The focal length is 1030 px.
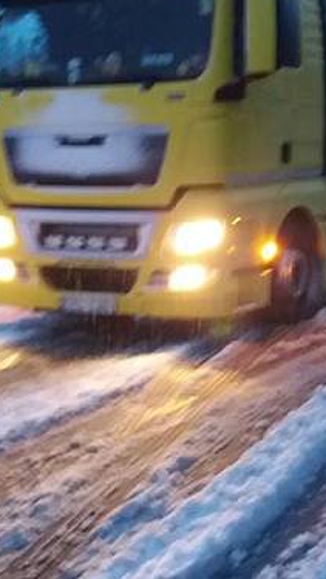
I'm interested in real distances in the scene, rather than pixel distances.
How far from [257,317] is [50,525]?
521 cm

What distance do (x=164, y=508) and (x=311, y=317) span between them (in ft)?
17.2

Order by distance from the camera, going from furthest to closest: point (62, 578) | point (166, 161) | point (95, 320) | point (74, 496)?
point (95, 320) → point (166, 161) → point (74, 496) → point (62, 578)

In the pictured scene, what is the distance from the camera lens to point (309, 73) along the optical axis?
9.11 metres

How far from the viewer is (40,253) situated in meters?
8.52

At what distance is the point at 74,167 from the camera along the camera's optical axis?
8.25 meters

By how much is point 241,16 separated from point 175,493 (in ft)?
14.3

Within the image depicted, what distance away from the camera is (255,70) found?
7.77 meters

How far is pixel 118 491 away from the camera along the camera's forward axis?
4.82 m

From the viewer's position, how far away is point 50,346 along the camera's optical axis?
8631mm

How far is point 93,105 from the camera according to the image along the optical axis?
8.09 m

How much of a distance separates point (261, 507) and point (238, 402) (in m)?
1.92

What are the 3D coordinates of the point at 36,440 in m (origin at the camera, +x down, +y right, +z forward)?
(0.84, -0.70, 5.76)

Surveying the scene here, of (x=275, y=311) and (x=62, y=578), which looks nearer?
(x=62, y=578)

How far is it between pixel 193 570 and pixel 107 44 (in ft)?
17.2

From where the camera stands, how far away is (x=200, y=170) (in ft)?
25.7

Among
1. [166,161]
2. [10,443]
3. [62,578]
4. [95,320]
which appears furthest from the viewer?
[95,320]

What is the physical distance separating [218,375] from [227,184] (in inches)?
63.9

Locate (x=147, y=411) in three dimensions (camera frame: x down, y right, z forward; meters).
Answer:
(0.75, -0.09, 6.32)

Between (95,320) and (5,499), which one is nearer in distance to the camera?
(5,499)

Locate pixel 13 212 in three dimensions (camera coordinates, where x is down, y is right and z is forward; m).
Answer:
(-0.65, -1.25, 8.67)

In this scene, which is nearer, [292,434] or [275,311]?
[292,434]

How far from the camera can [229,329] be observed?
30.0 feet
